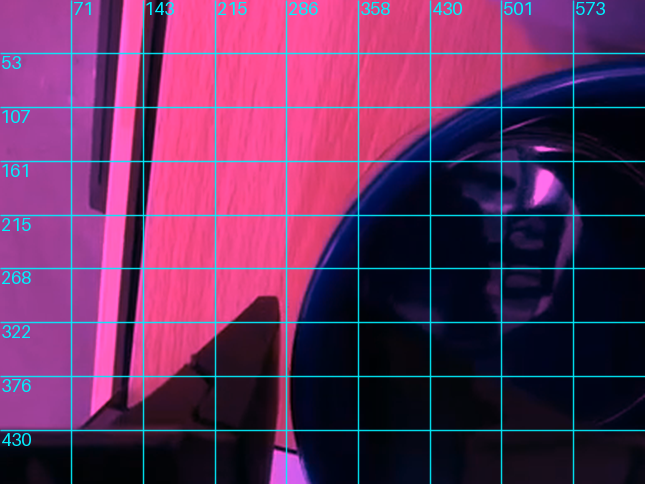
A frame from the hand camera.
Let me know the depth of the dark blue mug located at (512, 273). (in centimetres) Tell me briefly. Somewhere near 14.2cm.
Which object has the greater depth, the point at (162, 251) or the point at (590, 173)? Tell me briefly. The point at (162, 251) is the farther one.
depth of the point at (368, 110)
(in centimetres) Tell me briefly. It's about 16.7cm away.
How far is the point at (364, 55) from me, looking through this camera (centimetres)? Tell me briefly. Approximately 16.6cm.
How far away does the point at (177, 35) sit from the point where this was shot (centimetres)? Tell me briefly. That's 17.2cm.
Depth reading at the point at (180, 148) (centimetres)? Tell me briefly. The camera is 17.5cm from the point at (180, 148).
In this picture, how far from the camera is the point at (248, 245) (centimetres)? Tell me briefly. Approximately 17.6cm.
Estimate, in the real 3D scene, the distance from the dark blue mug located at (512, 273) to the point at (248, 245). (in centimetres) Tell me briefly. About 8.0cm, straight-line.
